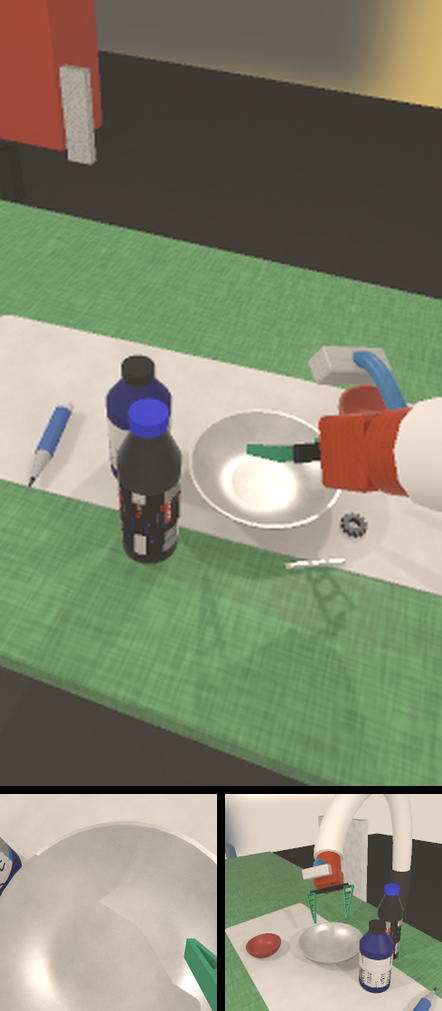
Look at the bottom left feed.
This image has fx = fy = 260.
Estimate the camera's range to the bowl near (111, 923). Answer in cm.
17.8 cm
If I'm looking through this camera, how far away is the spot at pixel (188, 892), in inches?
6.5 in
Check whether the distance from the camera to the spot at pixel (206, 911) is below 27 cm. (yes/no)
Yes
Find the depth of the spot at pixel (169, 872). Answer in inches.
6.7 in
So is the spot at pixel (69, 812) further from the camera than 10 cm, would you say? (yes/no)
Yes
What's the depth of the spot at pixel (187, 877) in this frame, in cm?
16.3 cm
